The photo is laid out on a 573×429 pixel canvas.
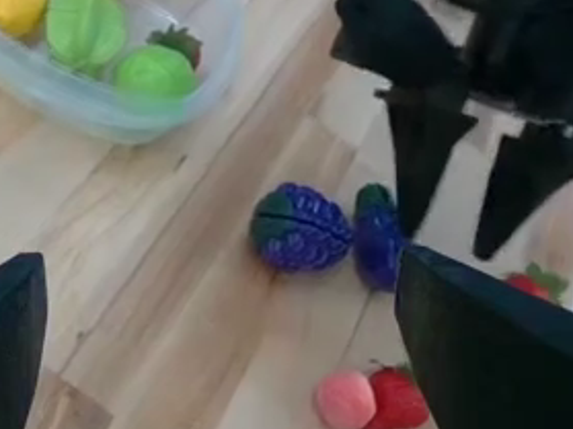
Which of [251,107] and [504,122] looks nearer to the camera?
[251,107]

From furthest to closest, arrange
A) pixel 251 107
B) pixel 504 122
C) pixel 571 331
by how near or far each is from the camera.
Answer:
pixel 504 122, pixel 251 107, pixel 571 331

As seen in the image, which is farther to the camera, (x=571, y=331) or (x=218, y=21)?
(x=218, y=21)

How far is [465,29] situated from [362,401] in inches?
16.99

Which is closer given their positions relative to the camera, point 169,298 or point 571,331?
point 571,331

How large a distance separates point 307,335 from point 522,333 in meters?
0.308

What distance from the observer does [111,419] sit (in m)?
0.306

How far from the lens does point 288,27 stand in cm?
53.6

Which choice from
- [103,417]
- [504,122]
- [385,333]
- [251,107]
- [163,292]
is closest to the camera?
[103,417]

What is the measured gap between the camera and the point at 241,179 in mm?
425

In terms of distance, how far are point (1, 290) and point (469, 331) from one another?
0.199 feet

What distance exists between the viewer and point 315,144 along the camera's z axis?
1.554 ft

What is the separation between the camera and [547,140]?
377 millimetres

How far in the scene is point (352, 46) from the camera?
32.7 cm

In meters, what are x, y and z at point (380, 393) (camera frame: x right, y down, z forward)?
(0.045, 0.090, 0.360)

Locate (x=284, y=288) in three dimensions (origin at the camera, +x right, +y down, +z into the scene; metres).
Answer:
(-0.003, 0.042, 0.394)

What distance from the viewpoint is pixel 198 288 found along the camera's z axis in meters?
0.366

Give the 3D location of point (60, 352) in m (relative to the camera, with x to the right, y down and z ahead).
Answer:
(-0.108, 0.066, 0.310)

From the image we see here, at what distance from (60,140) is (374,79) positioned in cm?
27.4

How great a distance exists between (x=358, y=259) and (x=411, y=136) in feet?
0.303

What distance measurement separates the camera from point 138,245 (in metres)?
0.362

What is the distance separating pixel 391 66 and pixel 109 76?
0.171m

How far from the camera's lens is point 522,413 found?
0.270 feet
